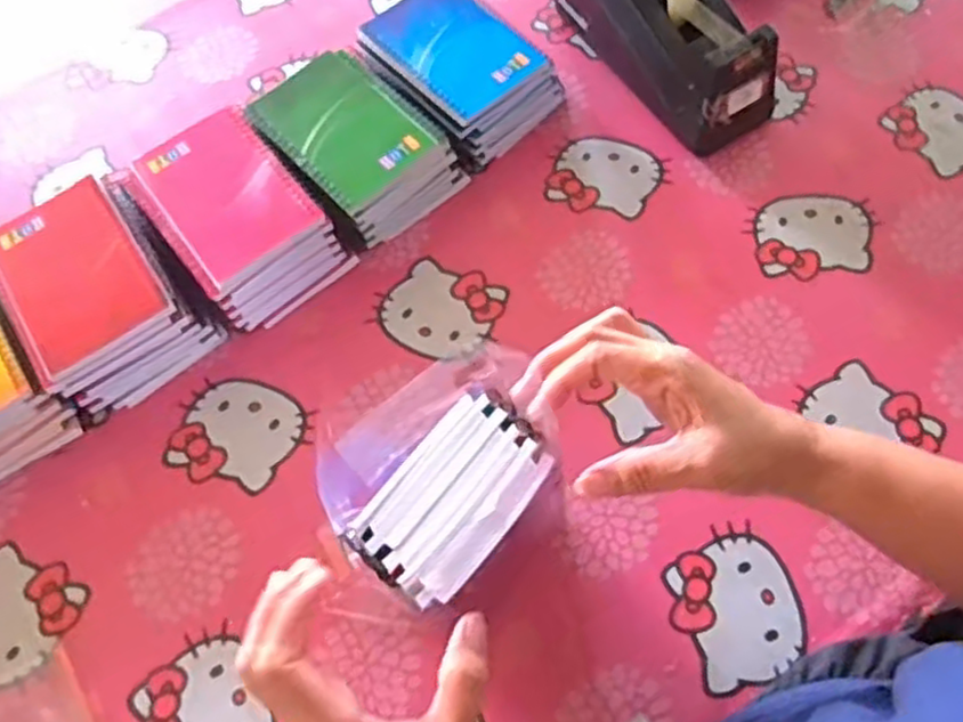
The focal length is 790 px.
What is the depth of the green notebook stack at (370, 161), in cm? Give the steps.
Endpoints: (299, 69), (421, 219)
True span ≈ 14.6 cm
Span in pixels = √((421 - 299)² + (219 - 69)²) = 193 px
Distance from the camera = focal length × true span / span in pixels = 790 × 14.6 / 193 = 59.8 cm
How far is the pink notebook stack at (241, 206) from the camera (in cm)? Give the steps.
Endpoints: (173, 136), (299, 308)
True span ≈ 15.2 cm
Span in pixels = √((299 - 173)² + (308 - 136)²) = 213 px
Distance from the camera = focal length × true span / span in pixels = 790 × 15.2 / 213 = 56.4 cm
